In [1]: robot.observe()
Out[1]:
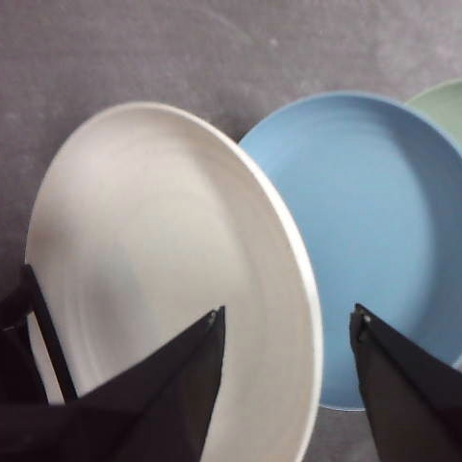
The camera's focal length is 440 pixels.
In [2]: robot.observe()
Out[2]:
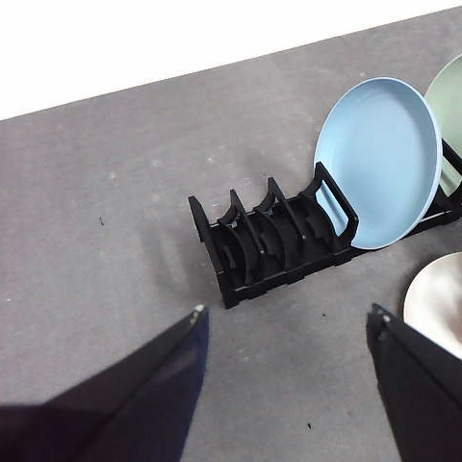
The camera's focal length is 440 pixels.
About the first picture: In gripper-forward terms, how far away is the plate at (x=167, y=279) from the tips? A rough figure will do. Roughly 4 inches.
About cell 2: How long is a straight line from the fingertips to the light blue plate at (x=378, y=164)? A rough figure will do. 17 inches.
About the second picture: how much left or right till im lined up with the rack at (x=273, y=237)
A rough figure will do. 1 inch left, roughly.
